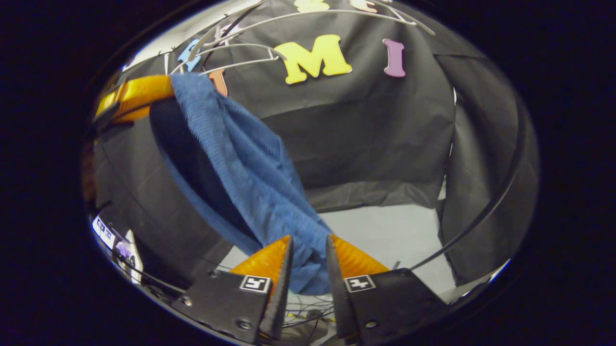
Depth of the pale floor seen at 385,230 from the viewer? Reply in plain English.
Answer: Depth: 84.6 cm.
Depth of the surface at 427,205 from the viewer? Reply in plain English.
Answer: Depth: 86.7 cm.
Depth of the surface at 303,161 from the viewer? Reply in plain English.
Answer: Depth: 90.8 cm.
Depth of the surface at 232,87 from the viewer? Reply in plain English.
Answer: Depth: 59.4 cm.
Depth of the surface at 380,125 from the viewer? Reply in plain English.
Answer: Depth: 70.8 cm.
